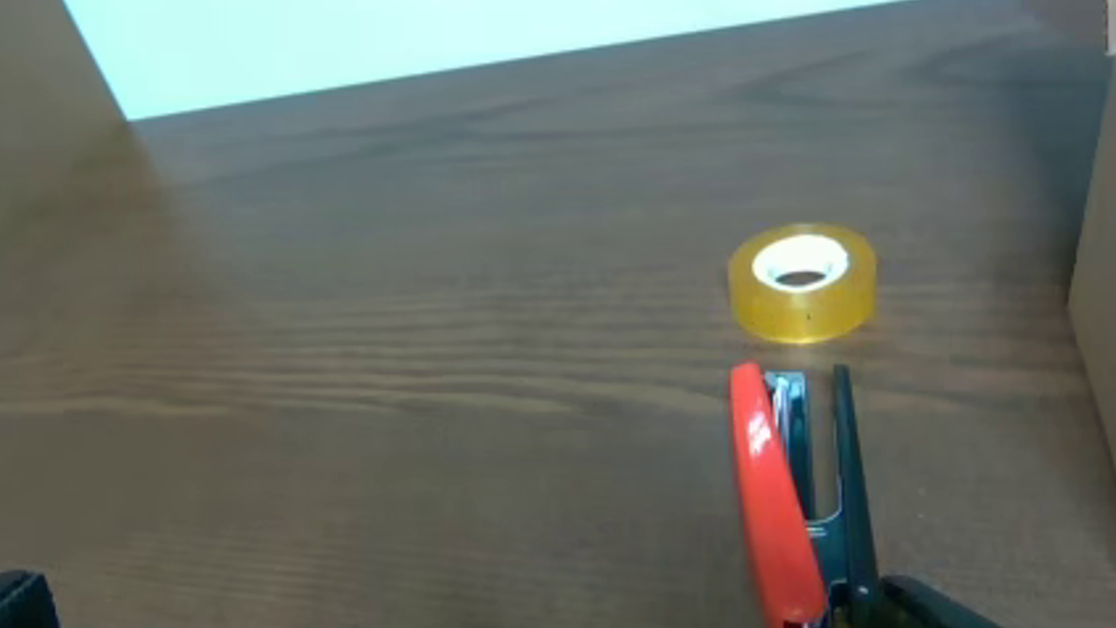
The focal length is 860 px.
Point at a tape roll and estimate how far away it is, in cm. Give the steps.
Position in the image: (803, 267)
Edges: (729, 283), (874, 283)
Size in the image = 874 - 729 = 145 px
Real size: about 5.3 cm
Depth = focal length * real size / size in the image = 860 * 5.3 / 145 = 31.4 cm
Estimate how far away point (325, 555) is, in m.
0.313
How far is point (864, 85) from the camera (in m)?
0.465
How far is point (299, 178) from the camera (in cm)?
56.8
